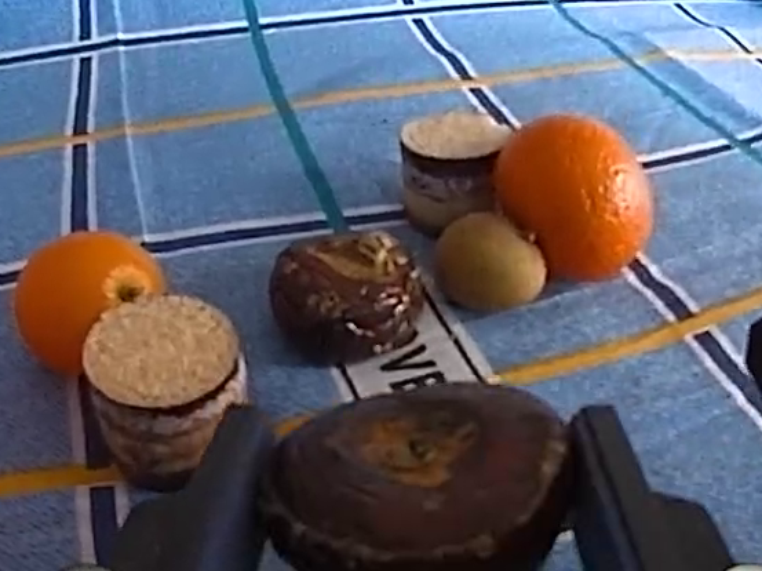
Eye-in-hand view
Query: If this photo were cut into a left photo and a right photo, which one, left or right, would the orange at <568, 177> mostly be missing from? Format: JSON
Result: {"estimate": "left"}
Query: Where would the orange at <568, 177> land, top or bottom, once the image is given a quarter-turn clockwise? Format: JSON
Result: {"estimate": "bottom"}
